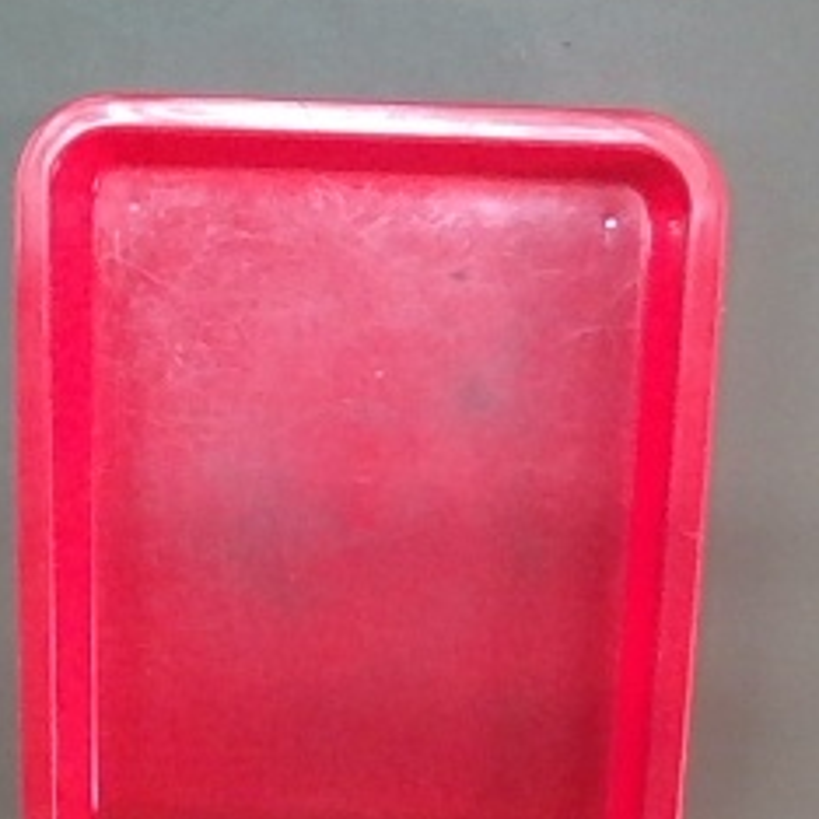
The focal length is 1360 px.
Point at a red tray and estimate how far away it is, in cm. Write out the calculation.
Position in the image: (369, 365)
Endpoints: (22, 514), (701, 534)
Size in the image = sqrt((701 - 22)^2 + (534 - 514)^2) = 679 px
Physical size: about 26.2 cm
Distance = focal length * physical size / size in the image = 1360 * 26.2 / 679 = 52.5 cm
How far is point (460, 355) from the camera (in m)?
0.54
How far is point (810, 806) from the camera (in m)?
0.57
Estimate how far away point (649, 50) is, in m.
0.52
